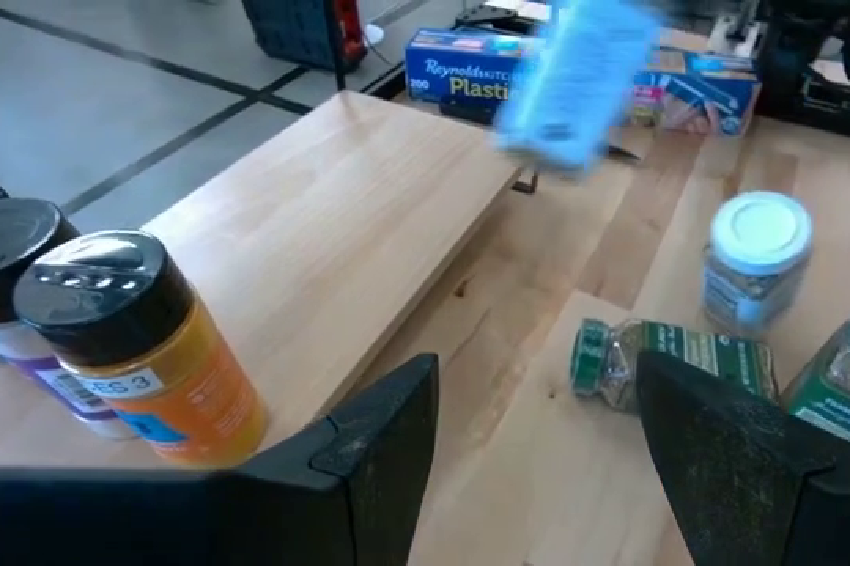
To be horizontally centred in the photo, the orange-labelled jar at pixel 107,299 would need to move right.
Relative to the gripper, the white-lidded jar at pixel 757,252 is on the right.
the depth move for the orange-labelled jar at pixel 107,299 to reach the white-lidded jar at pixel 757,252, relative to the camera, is farther
